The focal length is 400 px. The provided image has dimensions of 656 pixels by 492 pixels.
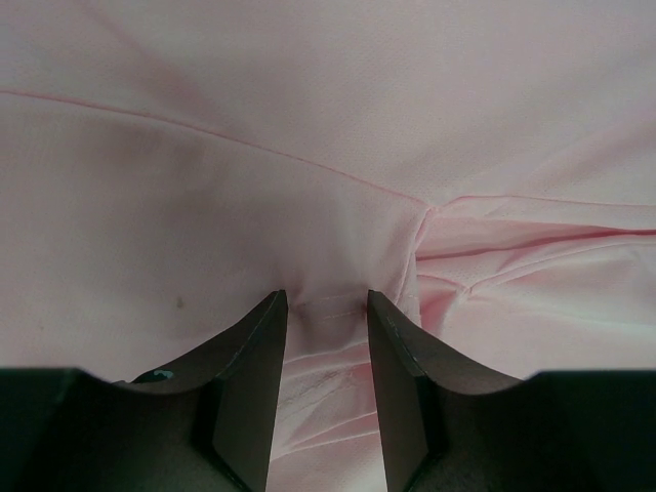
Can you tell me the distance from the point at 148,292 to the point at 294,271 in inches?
2.15

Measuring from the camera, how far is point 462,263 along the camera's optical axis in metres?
0.159

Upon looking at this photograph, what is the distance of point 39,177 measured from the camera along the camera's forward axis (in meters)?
0.137

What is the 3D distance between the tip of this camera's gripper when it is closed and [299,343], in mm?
23

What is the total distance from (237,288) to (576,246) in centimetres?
13.8

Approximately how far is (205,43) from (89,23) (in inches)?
1.47

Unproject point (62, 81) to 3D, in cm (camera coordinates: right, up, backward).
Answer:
(-9.0, 5.7, -13.2)

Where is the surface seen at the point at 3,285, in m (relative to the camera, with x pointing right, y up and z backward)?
(-0.117, -0.012, -0.142)

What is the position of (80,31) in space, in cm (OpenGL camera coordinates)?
(-8.2, 7.3, -13.1)

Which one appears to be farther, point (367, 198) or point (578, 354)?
point (578, 354)

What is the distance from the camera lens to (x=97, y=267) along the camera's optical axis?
0.474 feet

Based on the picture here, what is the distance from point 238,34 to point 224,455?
0.425 ft

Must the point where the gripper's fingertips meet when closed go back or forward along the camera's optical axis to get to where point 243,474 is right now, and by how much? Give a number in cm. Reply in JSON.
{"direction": "back", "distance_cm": 7.0}

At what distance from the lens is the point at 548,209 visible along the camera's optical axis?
0.530 feet

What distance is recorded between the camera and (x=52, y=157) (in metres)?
0.136

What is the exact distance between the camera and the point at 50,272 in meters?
0.143

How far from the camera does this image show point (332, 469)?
0.568ft

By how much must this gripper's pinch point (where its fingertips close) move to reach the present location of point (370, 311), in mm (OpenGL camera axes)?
(16, -3, 8)

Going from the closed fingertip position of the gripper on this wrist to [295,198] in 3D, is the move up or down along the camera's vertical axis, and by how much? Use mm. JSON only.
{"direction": "up", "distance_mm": 37}

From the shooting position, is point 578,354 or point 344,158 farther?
point 578,354

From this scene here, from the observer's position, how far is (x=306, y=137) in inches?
5.67

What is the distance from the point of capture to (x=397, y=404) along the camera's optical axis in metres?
0.086

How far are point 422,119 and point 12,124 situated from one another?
0.141 metres

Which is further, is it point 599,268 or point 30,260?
point 599,268

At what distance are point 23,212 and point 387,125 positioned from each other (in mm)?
132
